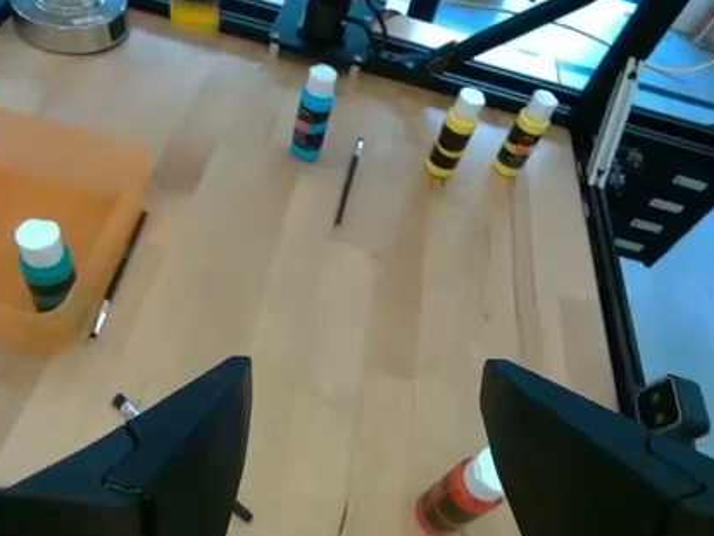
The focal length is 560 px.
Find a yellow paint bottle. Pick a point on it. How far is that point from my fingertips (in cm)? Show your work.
Where the fingertips would meet: pixel (365, 382), depth: about 11.0 cm
Yellow paint bottle: pixel (533, 121), depth: about 60.0 cm
Ahead = object depth - fingertip depth = 60.0 - 11.0 = 49.0 cm
Right of the fingertips: about 22.7 cm
Down from the fingertips: about -19.6 cm
Distance = sqrt(ahead^2 + right^2 + down^2) = sqrt(49.0^2 + 22.7^2 + (-19.6)^2) = 57.4 cm
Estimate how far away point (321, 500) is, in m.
0.40
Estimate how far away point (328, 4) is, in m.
0.67
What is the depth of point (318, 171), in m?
0.60
